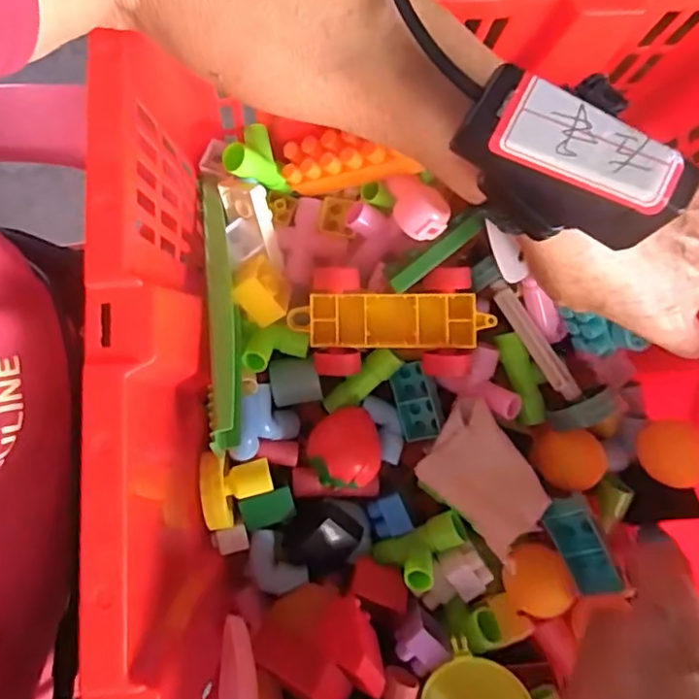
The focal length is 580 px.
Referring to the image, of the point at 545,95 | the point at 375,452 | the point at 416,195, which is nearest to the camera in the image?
the point at 545,95

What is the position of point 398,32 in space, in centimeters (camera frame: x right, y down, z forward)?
(1.9, -11.9, 20.7)

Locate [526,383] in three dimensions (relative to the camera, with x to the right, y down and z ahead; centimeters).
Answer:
(10.6, 1.8, 37.9)

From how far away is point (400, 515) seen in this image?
380 mm

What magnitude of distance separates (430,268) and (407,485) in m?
0.147

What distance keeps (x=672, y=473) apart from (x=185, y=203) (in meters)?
0.319

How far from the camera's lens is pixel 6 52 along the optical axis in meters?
0.177

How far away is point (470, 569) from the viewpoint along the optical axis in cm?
37.0

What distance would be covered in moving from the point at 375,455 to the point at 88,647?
18.3 cm

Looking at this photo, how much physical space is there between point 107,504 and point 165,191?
154mm

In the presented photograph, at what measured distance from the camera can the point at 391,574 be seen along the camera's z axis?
0.370m

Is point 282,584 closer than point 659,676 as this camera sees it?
No

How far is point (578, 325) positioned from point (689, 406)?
8.2 centimetres

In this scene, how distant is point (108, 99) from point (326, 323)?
17.8 centimetres

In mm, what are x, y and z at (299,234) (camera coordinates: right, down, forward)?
(-34, -77, 378)

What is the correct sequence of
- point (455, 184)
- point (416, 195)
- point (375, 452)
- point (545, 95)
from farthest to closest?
1. point (375, 452)
2. point (416, 195)
3. point (455, 184)
4. point (545, 95)

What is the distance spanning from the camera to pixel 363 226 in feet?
1.165

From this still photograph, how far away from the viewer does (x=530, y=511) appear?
0.330m

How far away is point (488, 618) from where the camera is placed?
0.361 m

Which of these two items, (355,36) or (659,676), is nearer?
(355,36)

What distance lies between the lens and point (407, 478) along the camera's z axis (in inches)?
15.74

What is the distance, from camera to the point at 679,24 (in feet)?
0.984

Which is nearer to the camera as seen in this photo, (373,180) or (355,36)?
(355,36)
